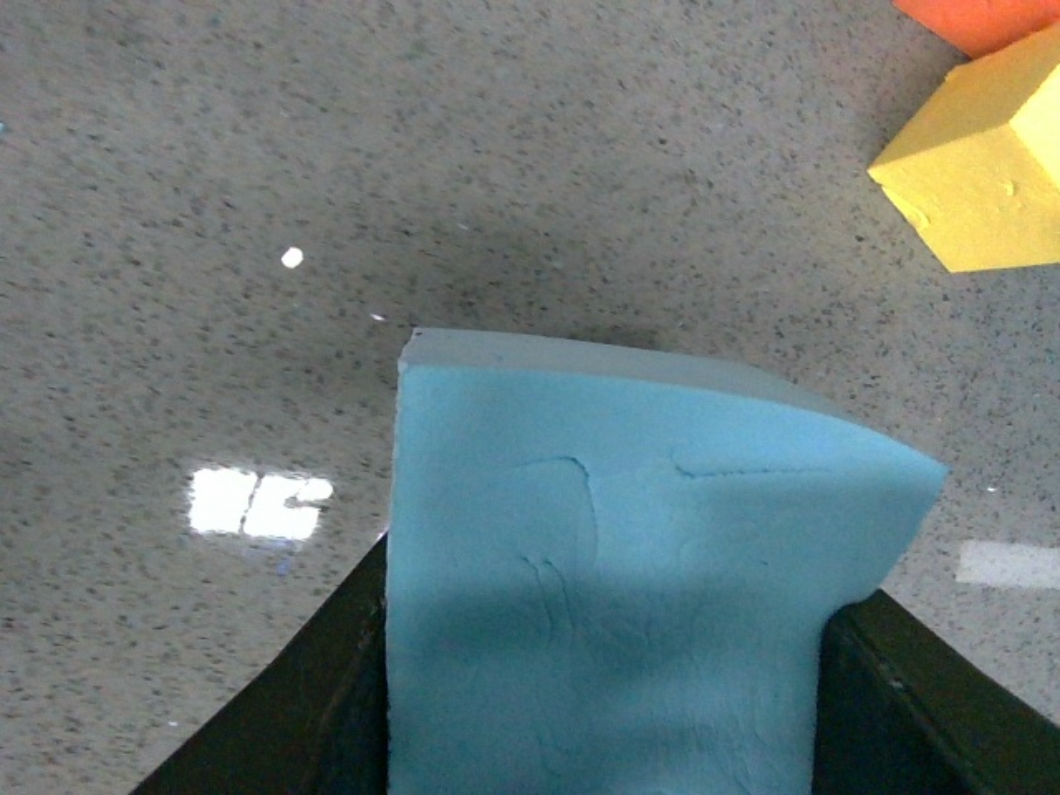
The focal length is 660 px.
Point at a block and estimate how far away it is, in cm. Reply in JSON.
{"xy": [635, 530], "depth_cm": 7.3}
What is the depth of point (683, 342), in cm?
25.0
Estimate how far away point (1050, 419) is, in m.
0.289
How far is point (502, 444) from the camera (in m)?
0.071
